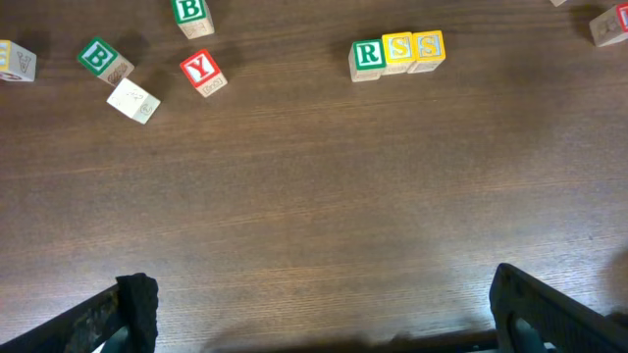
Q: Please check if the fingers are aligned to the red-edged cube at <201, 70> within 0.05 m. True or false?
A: false
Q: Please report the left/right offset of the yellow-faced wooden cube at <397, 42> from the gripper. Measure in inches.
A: right: 3.2 in
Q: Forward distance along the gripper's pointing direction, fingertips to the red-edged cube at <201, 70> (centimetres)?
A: 25.2 cm
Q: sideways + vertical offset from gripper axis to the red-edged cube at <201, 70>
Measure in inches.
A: left: 4.3 in, then up: 1.2 in
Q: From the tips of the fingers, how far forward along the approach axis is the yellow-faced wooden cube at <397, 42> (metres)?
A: 0.271 m
